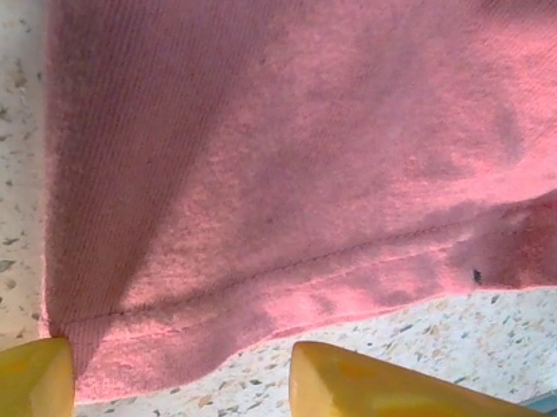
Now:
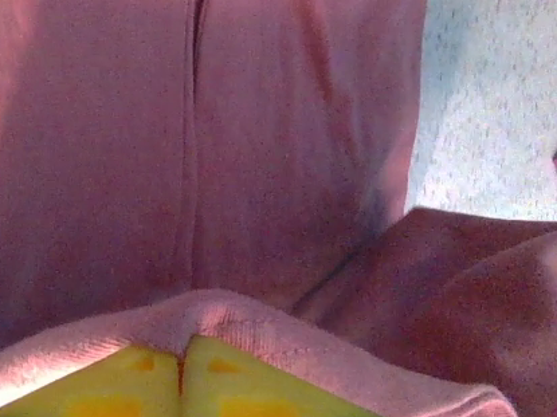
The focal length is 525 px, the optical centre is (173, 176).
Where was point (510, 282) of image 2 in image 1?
out of view
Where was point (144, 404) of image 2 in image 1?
on the gripper
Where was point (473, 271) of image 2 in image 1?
out of view
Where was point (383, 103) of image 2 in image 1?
out of view
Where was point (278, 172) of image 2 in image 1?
out of view
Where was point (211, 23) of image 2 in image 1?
out of view
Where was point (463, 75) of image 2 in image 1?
out of view
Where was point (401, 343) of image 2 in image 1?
out of view
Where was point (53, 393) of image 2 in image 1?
on the gripper
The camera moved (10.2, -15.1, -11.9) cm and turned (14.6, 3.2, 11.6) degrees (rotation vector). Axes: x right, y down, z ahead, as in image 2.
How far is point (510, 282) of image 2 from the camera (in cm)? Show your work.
Same point in image 1: out of view, so can't triangulate
Depth by eye ≈ 16.4 cm
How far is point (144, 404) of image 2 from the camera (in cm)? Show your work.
Same point in image 1: it moves with the camera, so can't triangulate
Depth by eye ≈ 6.9 cm
